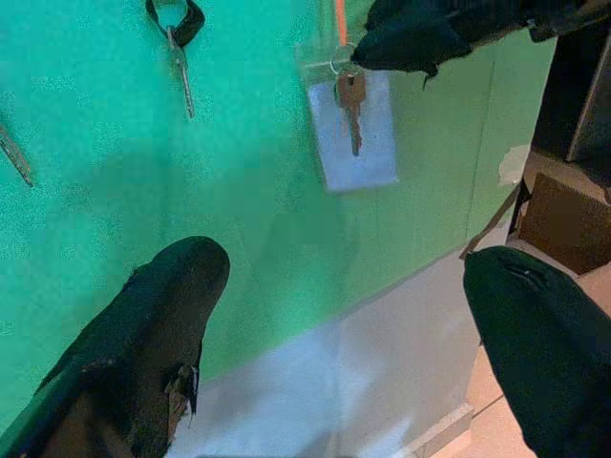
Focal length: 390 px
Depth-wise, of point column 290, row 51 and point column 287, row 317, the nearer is point column 290, row 51.
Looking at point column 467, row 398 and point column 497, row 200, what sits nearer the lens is point column 497, row 200.
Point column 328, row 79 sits 240 millimeters from the camera.
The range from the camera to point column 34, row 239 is 202 millimeters.
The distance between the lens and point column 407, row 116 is 288 millimeters.
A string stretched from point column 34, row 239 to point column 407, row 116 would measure 249 millimeters.
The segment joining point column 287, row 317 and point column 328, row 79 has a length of 202 millimeters.
